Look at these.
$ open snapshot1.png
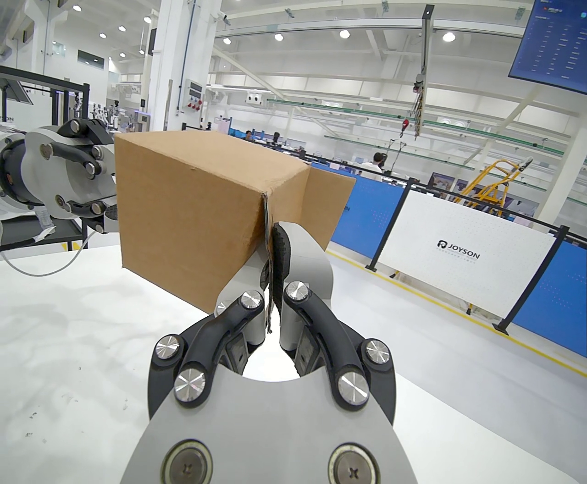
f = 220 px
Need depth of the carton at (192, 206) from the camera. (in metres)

around 0.11 m

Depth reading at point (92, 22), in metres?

around 4.47 m

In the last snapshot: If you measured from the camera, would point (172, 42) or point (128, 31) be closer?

point (172, 42)

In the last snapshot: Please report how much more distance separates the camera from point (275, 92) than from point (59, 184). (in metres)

around 5.26 m

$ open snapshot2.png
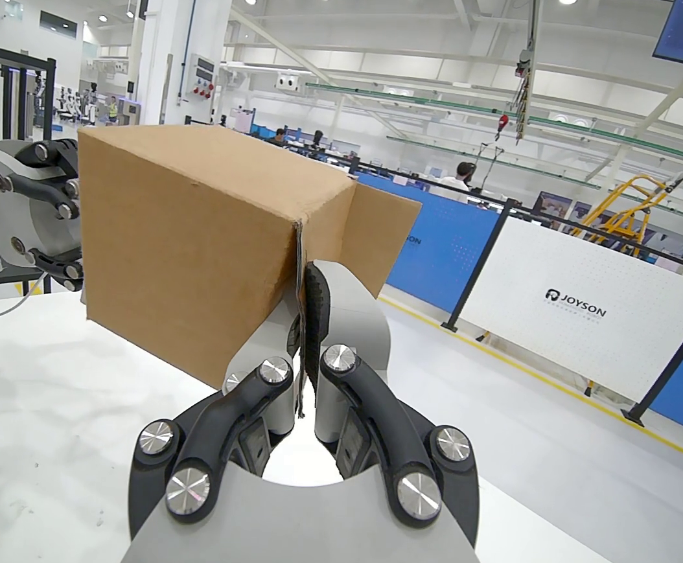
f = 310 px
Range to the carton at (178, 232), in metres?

around 0.11 m

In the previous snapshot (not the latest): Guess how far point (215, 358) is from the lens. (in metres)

around 0.07 m

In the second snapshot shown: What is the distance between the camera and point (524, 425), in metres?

around 1.76 m

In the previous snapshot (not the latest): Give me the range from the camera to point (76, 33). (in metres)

around 4.32 m

